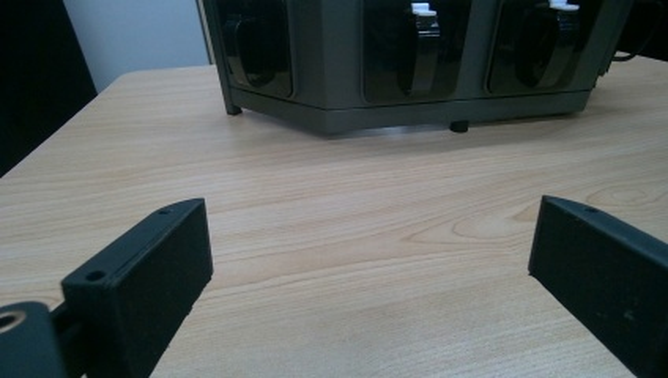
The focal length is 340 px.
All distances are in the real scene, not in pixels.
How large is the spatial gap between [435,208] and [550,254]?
0.140m

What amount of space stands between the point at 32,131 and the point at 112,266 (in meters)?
1.396

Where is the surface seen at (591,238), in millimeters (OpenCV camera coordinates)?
(59, 11, 78)

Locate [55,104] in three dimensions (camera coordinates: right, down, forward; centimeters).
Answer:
(-90.2, -27.6, 110.0)

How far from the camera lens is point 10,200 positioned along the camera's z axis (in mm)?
248

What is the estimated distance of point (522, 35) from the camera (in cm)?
28.2

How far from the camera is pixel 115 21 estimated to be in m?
1.222

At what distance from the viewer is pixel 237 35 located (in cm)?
27.7

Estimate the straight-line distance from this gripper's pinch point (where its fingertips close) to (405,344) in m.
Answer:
0.073

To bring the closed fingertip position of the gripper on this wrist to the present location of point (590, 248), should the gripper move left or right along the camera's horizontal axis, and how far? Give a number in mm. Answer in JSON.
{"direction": "right", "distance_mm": 49}

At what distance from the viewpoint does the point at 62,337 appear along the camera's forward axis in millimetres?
55

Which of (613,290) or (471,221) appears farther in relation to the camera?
(471,221)

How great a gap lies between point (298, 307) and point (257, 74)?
0.214 metres

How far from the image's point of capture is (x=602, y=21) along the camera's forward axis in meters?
0.296

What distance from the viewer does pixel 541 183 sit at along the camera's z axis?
252 millimetres

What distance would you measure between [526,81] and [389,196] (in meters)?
0.176

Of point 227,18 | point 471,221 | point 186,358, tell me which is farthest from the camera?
point 227,18

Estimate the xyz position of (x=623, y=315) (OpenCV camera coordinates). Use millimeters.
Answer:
(60, 26, 71)

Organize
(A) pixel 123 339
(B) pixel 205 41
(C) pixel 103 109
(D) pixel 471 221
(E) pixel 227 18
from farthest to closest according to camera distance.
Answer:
(B) pixel 205 41
(C) pixel 103 109
(E) pixel 227 18
(D) pixel 471 221
(A) pixel 123 339

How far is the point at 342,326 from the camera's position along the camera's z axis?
6.17 inches

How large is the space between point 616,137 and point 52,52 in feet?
4.582

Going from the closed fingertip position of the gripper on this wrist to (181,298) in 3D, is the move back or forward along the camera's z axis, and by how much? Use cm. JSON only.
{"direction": "back", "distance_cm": 3.4}

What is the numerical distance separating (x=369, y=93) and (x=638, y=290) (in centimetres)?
24.7

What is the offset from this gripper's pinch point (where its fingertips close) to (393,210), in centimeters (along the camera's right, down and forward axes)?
(3.0, 0.6, 11.5)

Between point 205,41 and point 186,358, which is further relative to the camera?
point 205,41

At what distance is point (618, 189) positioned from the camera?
0.241 meters

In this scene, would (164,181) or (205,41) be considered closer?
(164,181)
